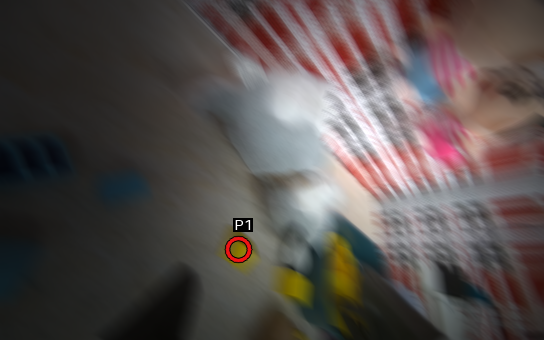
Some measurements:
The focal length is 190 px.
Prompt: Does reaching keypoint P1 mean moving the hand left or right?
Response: left

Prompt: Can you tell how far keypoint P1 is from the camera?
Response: 0.230 m

